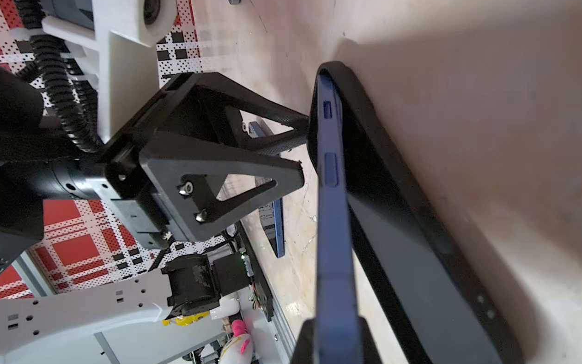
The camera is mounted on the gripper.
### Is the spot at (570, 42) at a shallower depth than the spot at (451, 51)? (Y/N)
Y

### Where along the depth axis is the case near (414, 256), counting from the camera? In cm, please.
~12.0 cm

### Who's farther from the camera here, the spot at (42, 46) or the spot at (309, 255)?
the spot at (309, 255)

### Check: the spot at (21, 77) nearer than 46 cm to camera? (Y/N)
Y

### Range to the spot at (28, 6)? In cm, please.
~16.4 cm

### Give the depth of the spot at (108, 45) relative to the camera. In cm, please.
~15.4 cm

